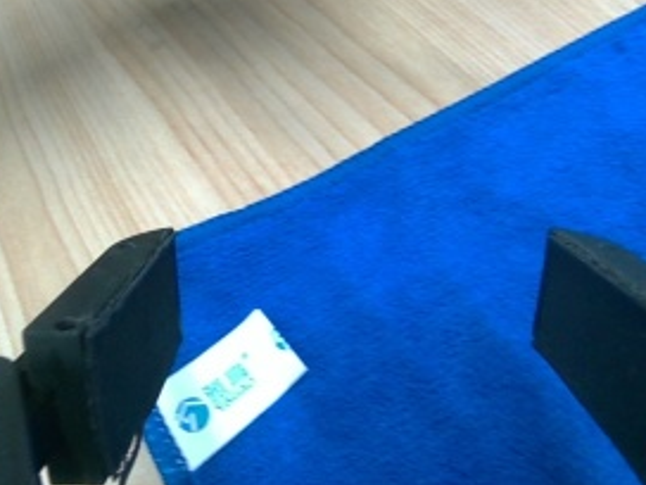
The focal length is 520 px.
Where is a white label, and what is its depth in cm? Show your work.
Position in the image: (229, 386)
Opposite edges: (172, 431), (283, 342)
Span in pixels = √((283 − 172)² + (431 − 342)²) = 142 px
Physical span ≈ 3.4 cm
Depth = focal length × physical span / span in pixels = 520 × 3.4 / 142 = 12.5 cm
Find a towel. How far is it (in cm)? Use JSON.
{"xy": [640, 143], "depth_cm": 15.2}
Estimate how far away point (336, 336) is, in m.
0.134
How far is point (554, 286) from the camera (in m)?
0.091
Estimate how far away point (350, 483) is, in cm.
11.6
